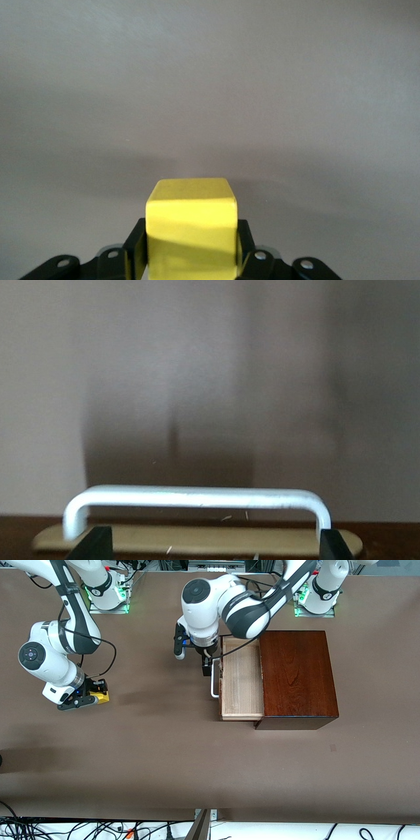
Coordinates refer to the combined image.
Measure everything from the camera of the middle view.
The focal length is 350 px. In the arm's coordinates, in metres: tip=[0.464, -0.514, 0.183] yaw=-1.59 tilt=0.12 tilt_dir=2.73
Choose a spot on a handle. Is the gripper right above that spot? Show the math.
Handle: at (195, 503)
Where the gripper would land: (237, 427)
Offset right in the picture ≈ -0.020 m
Offset up in the picture ≈ -0.012 m
Picture right, in the arm's axes = (cos(yaw), sin(yaw)) = (cos(-1.59), sin(-1.59)) = (-0.019, -1.000)
Picture up, in the arm's axes = (-sin(yaw), cos(yaw)) = (1.000, -0.019)
Move = offset right × picture right + offset up × picture up = -0.020 × (-0.019, -1.000) + (-0.012) × (1.000, -0.019) = (-0.012, 0.020) m
Target = tip + move = (0.464, -0.514) + (-0.012, 0.020) = (0.452, -0.494) m
Length of the move = √((-0.012)² + 0.020²) = 0.023 m
Lined up (within 0.02 m)? 0.023 ≥ 0.02, so no
